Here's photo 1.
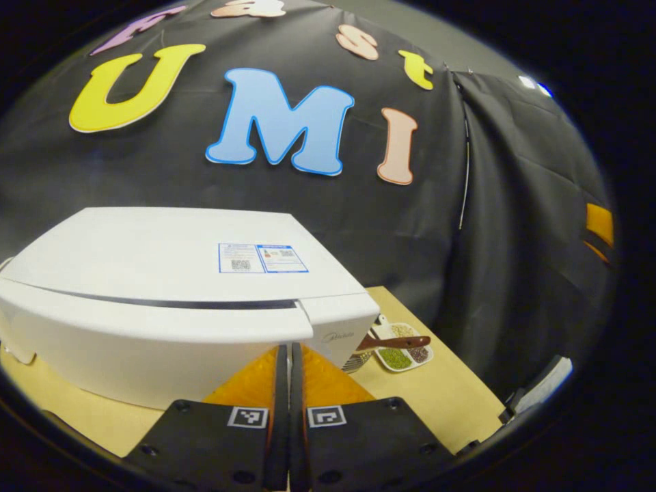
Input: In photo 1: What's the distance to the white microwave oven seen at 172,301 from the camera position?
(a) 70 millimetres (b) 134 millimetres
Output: (b) 134 millimetres
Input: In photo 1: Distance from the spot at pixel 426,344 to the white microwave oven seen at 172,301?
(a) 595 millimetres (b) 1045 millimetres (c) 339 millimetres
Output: (c) 339 millimetres
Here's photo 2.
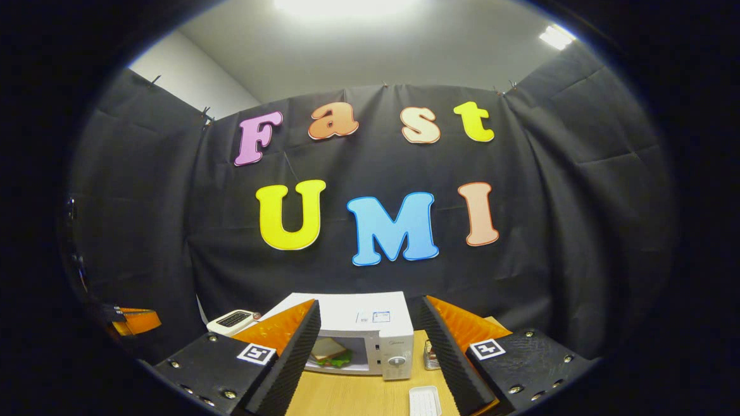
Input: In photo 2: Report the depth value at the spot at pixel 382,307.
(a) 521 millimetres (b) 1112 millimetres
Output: (a) 521 millimetres
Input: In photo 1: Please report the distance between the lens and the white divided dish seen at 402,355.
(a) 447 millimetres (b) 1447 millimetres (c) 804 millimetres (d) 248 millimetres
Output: (a) 447 millimetres
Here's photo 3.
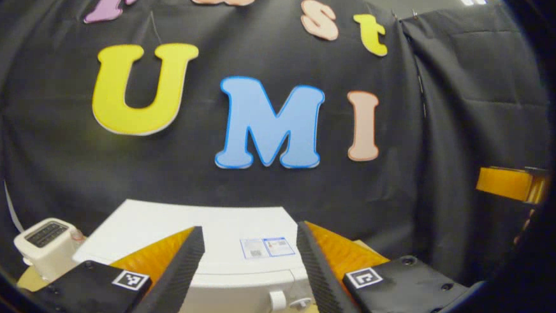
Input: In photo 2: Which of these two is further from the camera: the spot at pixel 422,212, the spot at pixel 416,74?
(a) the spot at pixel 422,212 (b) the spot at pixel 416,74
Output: (b) the spot at pixel 416,74
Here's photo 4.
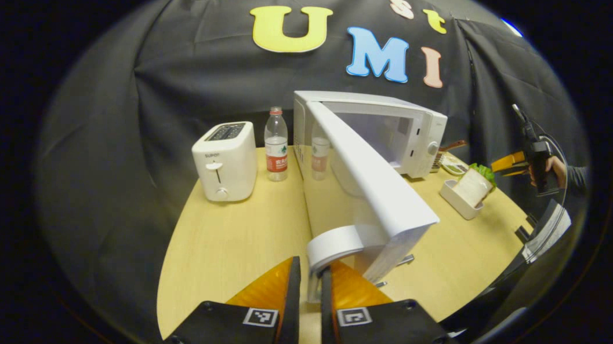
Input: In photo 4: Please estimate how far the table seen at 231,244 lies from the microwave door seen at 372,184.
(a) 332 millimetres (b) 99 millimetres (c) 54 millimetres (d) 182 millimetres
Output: (a) 332 millimetres
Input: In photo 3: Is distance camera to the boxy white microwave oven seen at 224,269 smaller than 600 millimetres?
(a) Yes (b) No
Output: (a) Yes
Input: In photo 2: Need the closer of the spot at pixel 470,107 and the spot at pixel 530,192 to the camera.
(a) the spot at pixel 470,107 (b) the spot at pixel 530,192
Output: (b) the spot at pixel 530,192
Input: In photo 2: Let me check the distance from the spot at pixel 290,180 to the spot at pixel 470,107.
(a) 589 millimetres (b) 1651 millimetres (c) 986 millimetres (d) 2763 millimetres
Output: (c) 986 millimetres
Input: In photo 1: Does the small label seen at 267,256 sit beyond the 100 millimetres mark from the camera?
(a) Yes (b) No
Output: (a) Yes
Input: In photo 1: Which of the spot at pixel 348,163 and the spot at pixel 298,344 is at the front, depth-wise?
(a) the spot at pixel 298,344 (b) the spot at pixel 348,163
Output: (a) the spot at pixel 298,344
